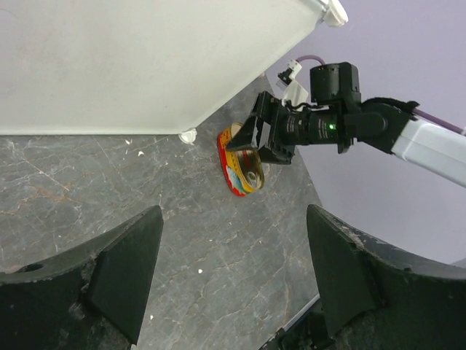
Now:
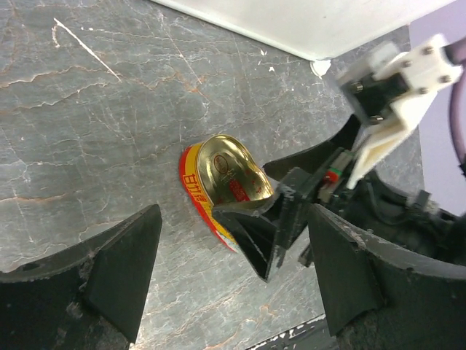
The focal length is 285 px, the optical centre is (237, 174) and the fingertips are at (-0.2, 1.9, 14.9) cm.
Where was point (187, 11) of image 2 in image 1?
[39, 132]
